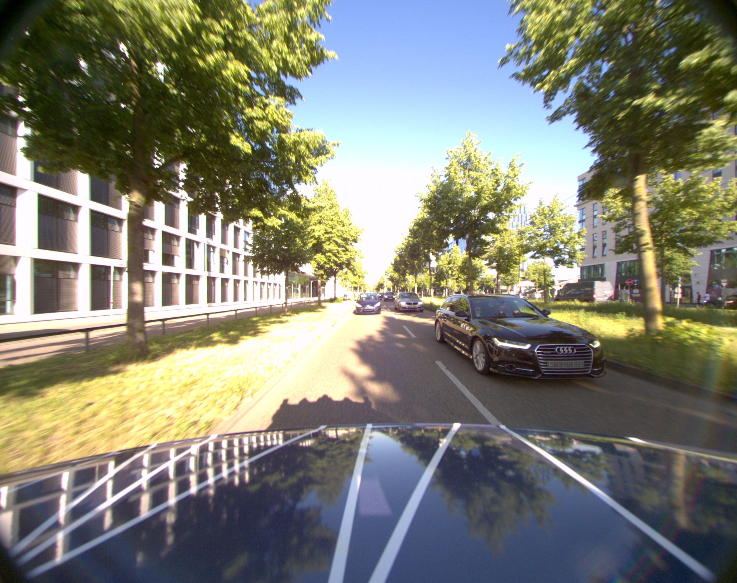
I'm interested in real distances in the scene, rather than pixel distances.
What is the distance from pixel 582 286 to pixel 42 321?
43000 millimetres

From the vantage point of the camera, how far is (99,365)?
227 inches

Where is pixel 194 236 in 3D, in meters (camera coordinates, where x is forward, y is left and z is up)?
(25.10, 17.04, 5.63)

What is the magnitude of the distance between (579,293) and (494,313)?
1135 inches

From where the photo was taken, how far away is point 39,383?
4607 mm

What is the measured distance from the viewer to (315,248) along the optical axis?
24334 millimetres

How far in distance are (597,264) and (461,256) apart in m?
24.6

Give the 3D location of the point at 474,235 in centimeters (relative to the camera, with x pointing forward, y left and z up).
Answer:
(1552, -629, 350)

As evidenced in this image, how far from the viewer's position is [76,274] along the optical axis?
15.5 meters

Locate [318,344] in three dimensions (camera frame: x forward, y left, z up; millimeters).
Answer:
(8308, 1641, -1595)

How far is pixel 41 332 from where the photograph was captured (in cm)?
1146

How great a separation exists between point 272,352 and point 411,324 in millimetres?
7240

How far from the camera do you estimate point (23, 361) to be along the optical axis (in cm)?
686

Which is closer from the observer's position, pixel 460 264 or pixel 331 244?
pixel 331 244

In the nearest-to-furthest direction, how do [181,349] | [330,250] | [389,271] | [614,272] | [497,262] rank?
[181,349], [330,250], [497,262], [614,272], [389,271]

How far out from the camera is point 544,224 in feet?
84.1

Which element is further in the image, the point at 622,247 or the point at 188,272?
the point at 188,272

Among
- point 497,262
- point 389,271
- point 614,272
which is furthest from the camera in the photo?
point 389,271

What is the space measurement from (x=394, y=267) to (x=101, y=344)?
157 ft

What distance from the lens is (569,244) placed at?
76.1 feet

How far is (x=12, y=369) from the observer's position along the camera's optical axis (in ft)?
19.8

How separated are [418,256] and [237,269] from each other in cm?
2344

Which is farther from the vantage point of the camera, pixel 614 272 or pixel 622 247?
pixel 614 272
